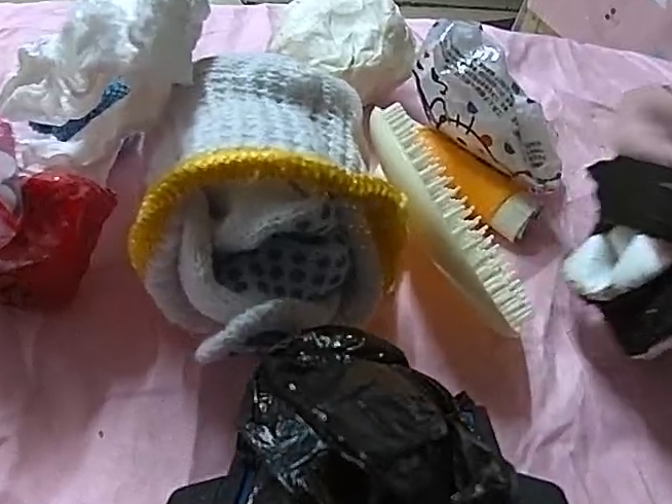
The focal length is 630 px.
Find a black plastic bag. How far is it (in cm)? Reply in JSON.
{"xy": [386, 474], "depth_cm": 8.5}
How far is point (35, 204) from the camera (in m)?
0.119
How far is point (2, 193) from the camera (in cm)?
11.2
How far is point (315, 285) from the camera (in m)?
0.129
